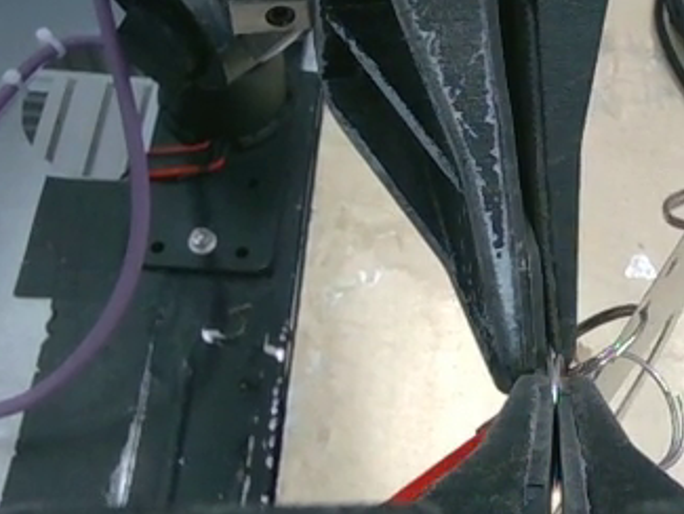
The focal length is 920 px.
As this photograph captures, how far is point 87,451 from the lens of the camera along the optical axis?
0.45 m

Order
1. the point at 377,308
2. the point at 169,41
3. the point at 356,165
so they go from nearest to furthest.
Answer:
the point at 169,41 < the point at 377,308 < the point at 356,165

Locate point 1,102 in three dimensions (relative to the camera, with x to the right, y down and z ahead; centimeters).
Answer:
(-17.2, -8.2, 52.7)

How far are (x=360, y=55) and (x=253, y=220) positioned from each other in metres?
0.32

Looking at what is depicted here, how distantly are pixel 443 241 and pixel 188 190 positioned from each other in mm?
339

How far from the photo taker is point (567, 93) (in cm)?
14.7

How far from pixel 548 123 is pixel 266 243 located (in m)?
0.35

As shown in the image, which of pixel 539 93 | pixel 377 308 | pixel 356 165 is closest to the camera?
pixel 539 93

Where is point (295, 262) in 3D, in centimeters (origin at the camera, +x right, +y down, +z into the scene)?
(-2.1, 0.2, 48.8)

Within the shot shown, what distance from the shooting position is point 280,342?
0.47m

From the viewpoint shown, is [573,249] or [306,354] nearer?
[573,249]

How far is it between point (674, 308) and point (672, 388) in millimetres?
43

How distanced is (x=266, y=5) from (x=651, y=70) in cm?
40.7

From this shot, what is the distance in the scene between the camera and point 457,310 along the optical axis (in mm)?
475

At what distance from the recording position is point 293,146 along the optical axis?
512 mm

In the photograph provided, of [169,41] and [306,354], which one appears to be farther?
[306,354]

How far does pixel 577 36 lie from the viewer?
14.4 cm

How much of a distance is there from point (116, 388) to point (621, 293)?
251 mm

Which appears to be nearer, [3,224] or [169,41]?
[169,41]

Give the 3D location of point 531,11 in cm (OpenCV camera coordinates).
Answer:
(3.0, -3.9, 14.2)

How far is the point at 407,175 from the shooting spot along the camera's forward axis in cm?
18.2

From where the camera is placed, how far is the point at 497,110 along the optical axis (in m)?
0.14

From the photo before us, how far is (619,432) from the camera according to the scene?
0.335ft
